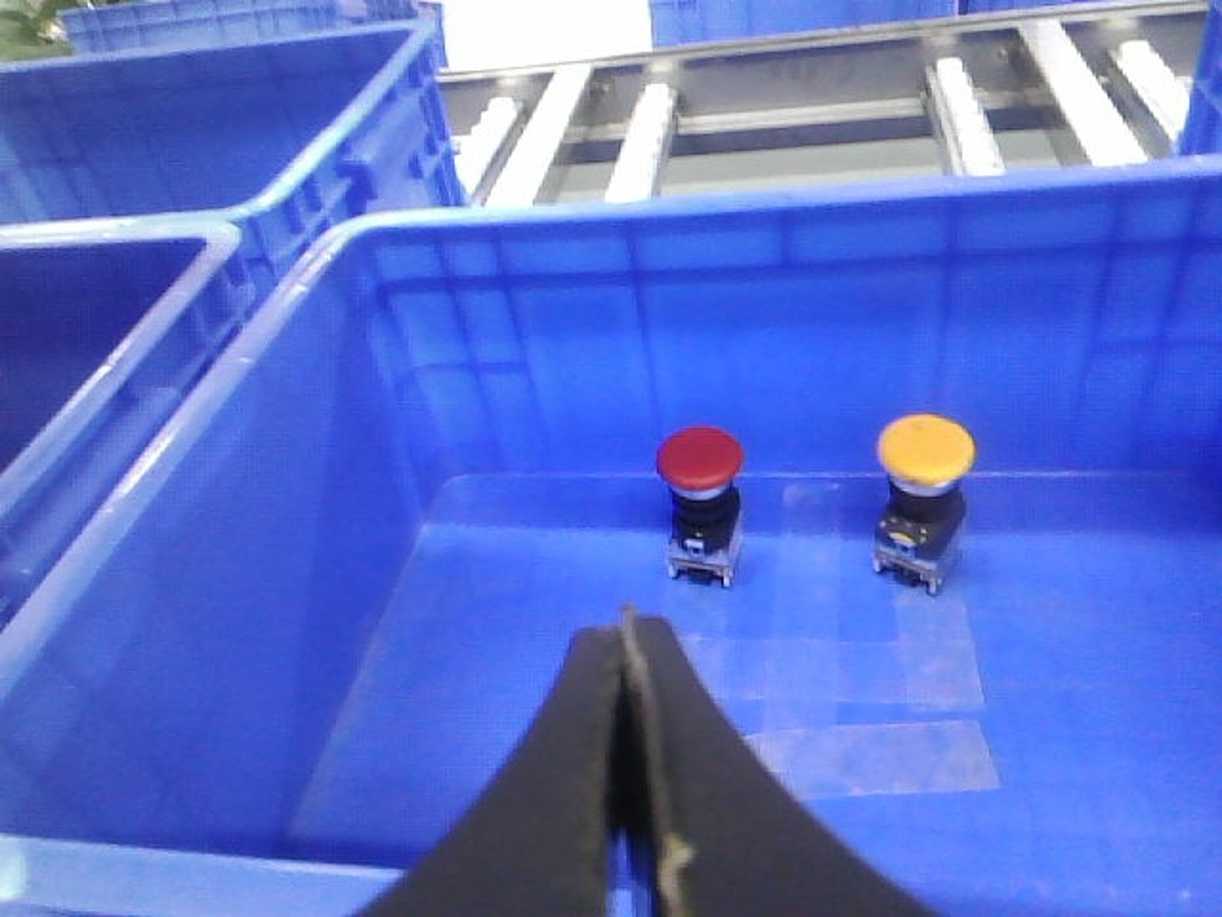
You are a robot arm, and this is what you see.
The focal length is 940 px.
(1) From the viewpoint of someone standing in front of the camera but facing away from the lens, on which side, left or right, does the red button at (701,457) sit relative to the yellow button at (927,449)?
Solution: Left
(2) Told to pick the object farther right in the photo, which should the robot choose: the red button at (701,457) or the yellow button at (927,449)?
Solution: The yellow button
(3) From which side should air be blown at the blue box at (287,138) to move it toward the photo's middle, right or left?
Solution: Left
